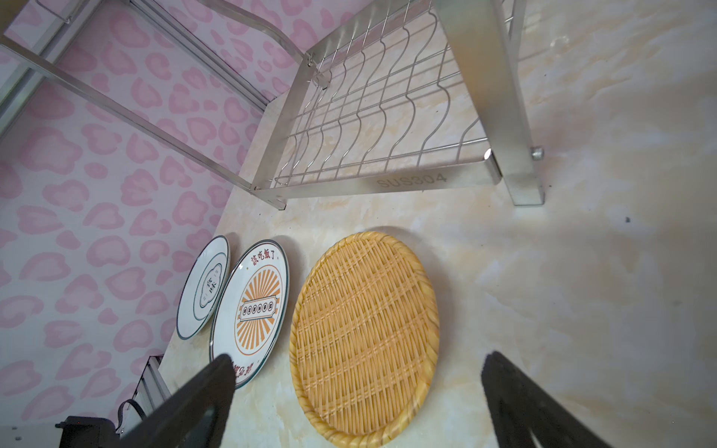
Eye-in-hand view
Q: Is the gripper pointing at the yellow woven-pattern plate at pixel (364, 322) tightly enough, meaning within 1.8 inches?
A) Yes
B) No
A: B) No
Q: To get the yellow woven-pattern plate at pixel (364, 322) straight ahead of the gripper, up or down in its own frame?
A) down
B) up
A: A) down
